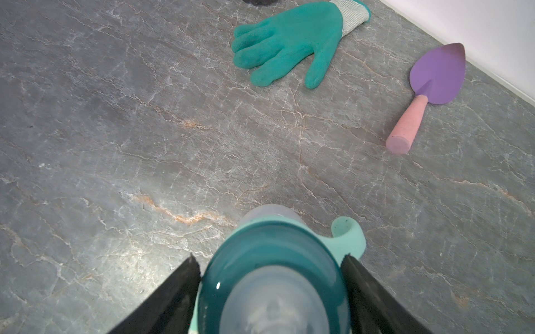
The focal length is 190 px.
Q: teleop check: sideways distance from claw to the pink handle at pixel [400, 139], in millimeters?
A: 151 millimetres to the right
Q: What left-right shift would put the TCP in line with the teal glove at pixel [274, 43], in millimeters?
A: 4 millimetres to the right
Q: How far ahead, along the approach direction, is the pink handle at pixel [400, 139] from the gripper fingers, in millimeters?
A: 144 millimetres
Q: Going by the picture from the wrist, should the gripper shift up or shift down to point at the pink handle at pixel [400, 139]?
A: up
Q: would 150 millimetres of forward travel leave the gripper short of the teal glove at pixel [274, 43]
A: yes
